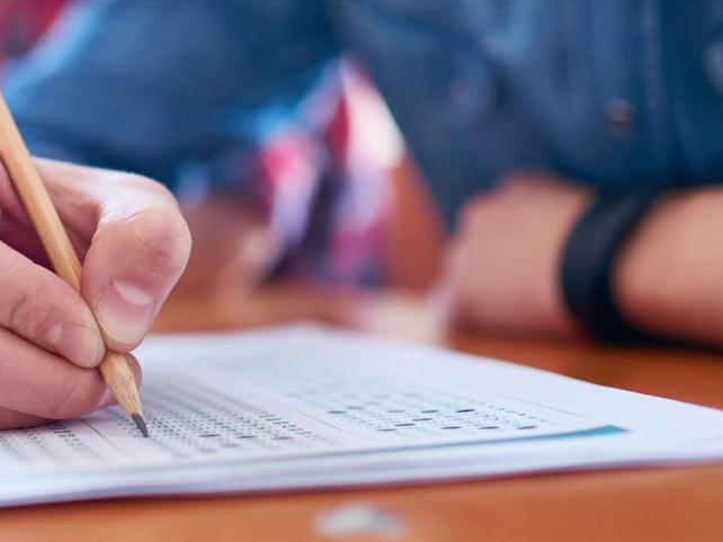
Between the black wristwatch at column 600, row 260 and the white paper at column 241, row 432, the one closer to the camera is the white paper.
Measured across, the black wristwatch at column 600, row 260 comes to 2.2 centimetres.
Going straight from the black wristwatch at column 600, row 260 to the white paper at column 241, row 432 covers 26.8 centimetres.
